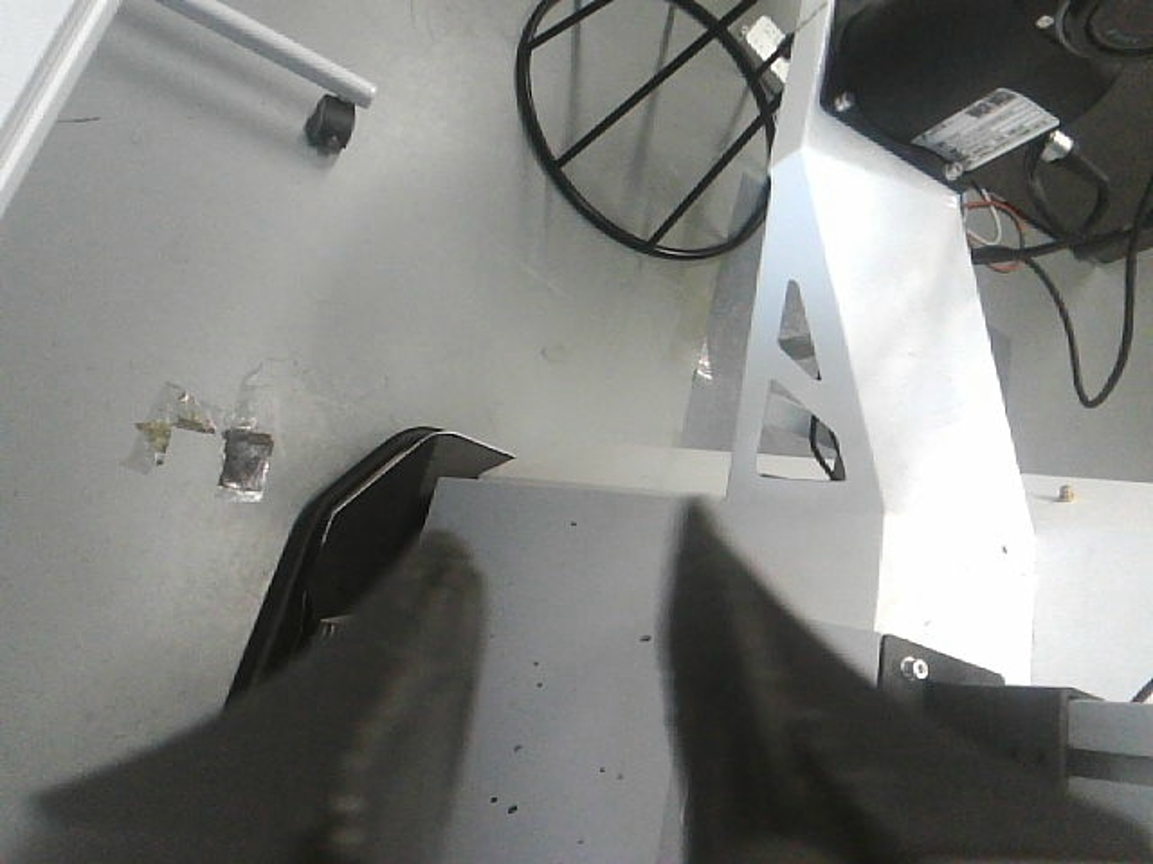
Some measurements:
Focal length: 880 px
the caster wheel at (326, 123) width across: 5.4 centimeters
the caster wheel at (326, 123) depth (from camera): 108.0 centimeters
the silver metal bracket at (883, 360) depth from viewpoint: 46.6 centimeters
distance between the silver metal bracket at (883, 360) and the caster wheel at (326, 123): 83.1 centimeters
